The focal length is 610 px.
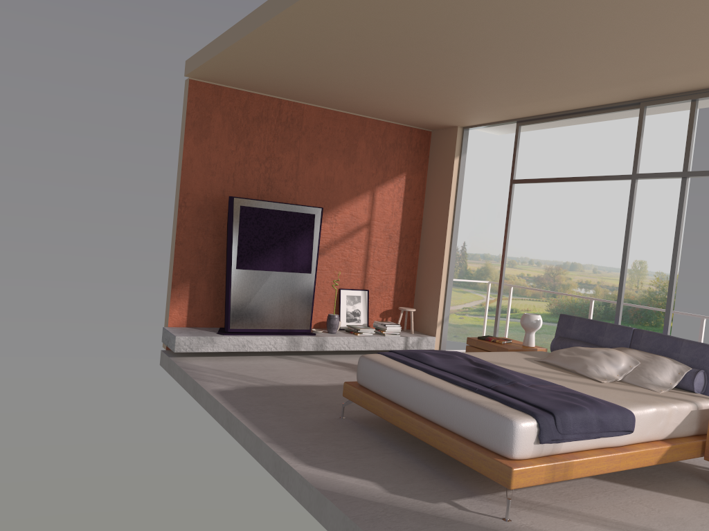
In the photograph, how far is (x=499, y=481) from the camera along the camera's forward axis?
3564mm

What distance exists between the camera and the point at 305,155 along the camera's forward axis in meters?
7.84

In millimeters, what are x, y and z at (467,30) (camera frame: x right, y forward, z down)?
(852, 4623, -1770)

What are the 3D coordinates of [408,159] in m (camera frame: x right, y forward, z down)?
(0.75, 8.64, -1.49)

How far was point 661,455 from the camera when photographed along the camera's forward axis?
13.8 ft

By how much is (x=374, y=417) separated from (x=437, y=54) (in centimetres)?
317

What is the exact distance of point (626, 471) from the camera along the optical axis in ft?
14.9

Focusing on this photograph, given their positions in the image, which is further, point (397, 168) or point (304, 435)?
point (397, 168)

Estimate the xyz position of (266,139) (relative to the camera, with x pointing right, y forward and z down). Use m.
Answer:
(-1.08, 7.55, -1.55)

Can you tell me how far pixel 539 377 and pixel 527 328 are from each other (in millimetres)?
1609

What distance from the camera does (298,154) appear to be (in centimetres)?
779

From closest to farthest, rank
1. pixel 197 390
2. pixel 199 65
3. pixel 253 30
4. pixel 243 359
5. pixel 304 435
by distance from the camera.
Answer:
pixel 304 435 < pixel 253 30 < pixel 197 390 < pixel 199 65 < pixel 243 359

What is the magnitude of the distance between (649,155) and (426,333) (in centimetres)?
1912

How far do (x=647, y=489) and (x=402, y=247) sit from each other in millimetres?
5024

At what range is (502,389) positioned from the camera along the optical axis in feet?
13.6

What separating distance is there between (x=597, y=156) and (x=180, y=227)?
20.9 m

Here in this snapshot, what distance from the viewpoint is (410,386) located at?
4.42 m

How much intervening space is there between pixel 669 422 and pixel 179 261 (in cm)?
523

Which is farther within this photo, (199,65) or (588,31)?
(199,65)

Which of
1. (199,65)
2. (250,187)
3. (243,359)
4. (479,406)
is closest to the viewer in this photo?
(479,406)

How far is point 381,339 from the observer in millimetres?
7974

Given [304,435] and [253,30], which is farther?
[253,30]

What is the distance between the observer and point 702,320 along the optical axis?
6177 millimetres
